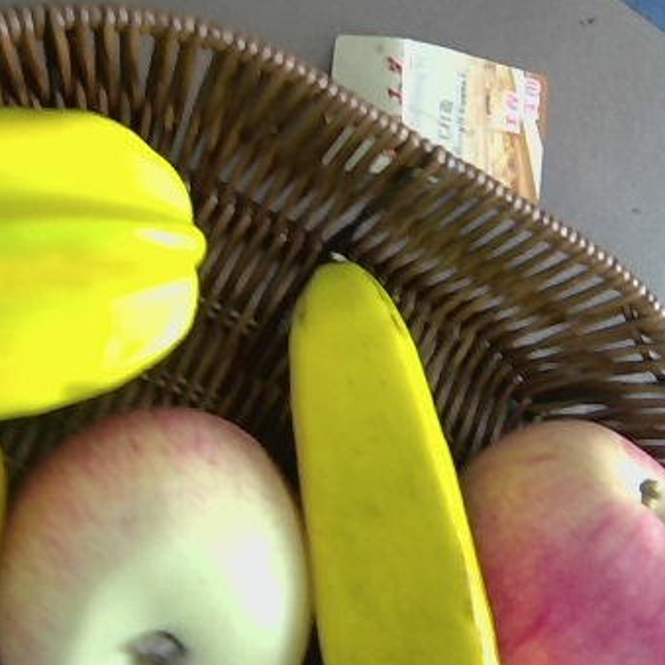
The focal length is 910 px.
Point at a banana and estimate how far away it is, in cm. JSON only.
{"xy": [403, 618], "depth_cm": 19.9}
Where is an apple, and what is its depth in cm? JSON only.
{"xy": [152, 579], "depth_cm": 19.3}
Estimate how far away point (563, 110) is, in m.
0.293
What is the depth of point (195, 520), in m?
0.198
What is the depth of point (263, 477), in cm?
21.5
